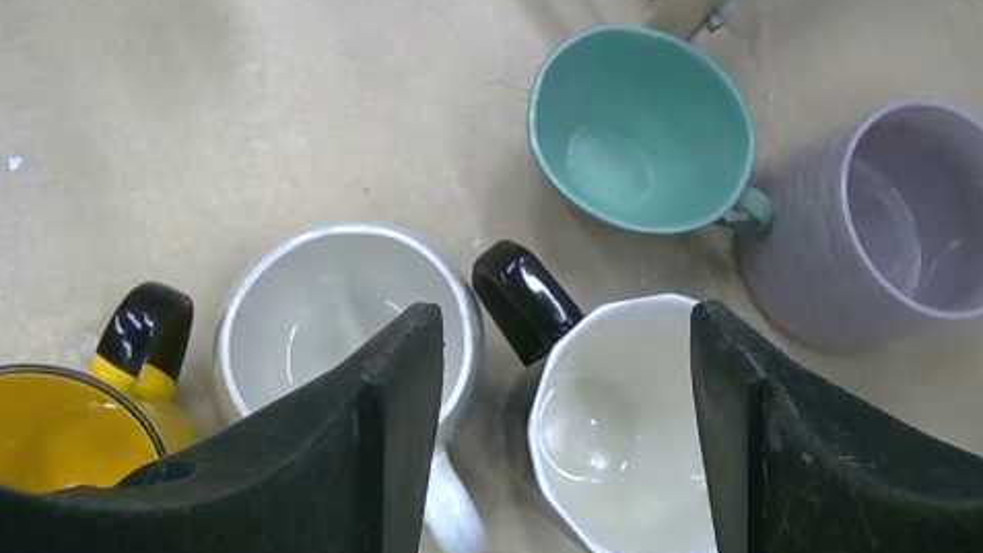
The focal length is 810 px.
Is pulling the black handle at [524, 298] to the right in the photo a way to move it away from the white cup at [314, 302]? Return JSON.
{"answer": "yes"}
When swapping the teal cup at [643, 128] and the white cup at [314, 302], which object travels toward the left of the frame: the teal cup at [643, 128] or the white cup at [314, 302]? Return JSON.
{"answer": "the teal cup"}
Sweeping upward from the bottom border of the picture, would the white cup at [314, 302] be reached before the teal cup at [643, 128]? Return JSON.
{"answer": "yes"}
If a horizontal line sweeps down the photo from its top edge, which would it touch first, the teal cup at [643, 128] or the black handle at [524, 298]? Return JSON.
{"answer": "the teal cup"}
